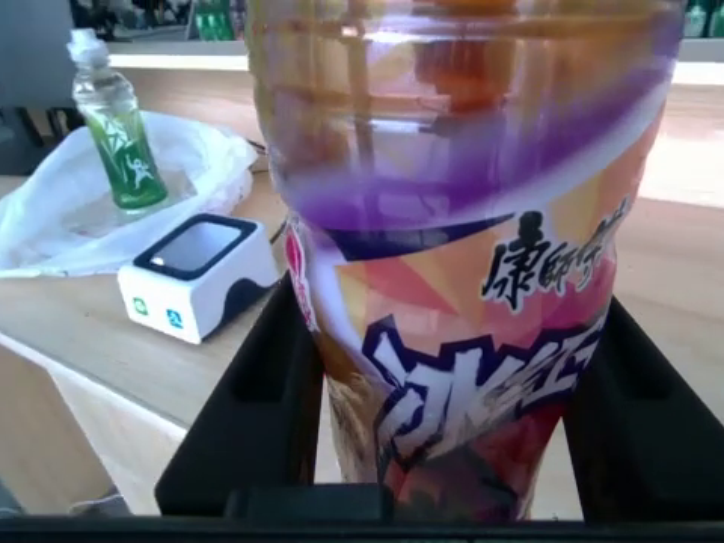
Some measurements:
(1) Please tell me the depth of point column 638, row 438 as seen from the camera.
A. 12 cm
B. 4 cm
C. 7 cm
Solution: C.
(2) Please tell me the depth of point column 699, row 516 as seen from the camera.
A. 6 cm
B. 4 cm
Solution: A.
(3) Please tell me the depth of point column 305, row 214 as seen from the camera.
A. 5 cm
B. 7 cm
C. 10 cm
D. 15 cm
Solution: B.
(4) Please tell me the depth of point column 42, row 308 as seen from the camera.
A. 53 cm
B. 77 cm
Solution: A.
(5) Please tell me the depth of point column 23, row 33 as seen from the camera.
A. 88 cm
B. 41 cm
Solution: A.
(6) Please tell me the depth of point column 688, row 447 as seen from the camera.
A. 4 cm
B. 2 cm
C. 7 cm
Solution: C.
